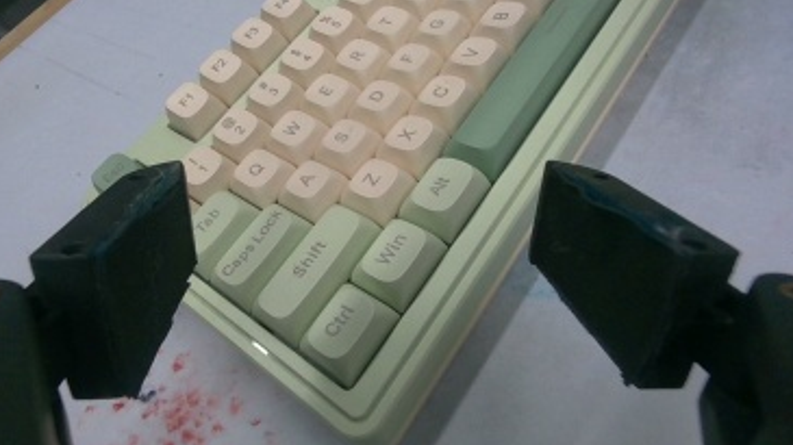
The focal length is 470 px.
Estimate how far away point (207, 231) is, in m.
0.147
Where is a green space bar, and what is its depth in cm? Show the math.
Position in the image: (513, 103)
Edge pixels: (522, 43), (568, 75)
Size in the image = sqrt((568 - 522)^2 + (75 - 43)^2) = 56 px
True size: about 1.8 cm
Depth = focal length * true size / size in the image = 470 * 1.8 / 56 = 15.1 cm
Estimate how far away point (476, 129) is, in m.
0.139
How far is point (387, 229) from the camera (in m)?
0.130
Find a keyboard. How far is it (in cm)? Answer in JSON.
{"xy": [366, 126], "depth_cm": 15.1}
